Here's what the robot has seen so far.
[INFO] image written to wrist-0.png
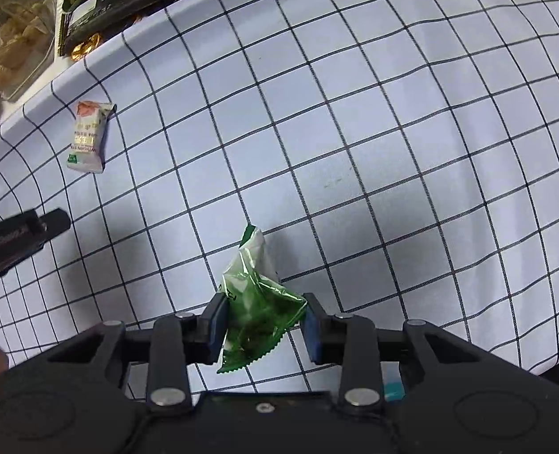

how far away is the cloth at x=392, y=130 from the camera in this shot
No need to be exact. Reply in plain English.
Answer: It's 21 centimeters away.
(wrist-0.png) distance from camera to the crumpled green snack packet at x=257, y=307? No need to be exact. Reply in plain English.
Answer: 13 centimeters.
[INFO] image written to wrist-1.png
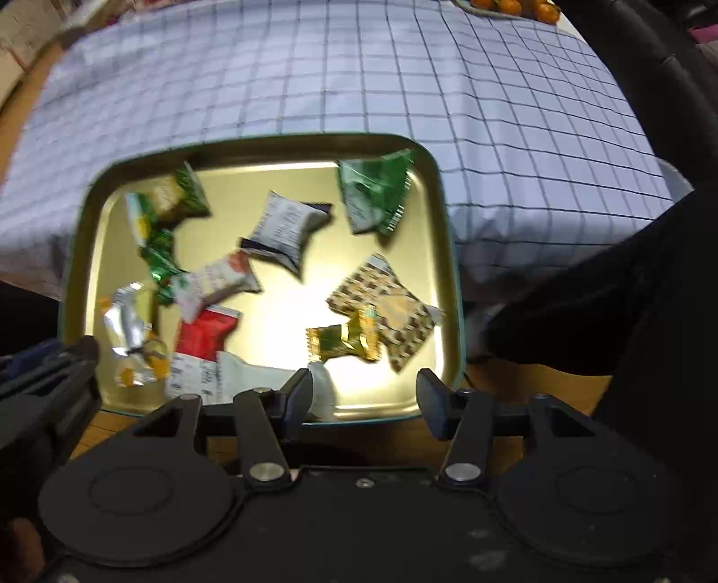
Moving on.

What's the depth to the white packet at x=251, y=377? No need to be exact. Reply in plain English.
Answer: Maybe 20 centimeters.
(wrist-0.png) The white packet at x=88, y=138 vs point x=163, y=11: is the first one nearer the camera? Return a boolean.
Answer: false
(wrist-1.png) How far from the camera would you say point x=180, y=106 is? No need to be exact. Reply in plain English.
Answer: It's about 29 centimeters away.
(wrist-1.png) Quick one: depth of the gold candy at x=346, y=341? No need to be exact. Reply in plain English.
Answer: Depth: 21 centimeters.
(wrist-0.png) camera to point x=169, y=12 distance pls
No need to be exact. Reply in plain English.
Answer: That's 20 centimeters.
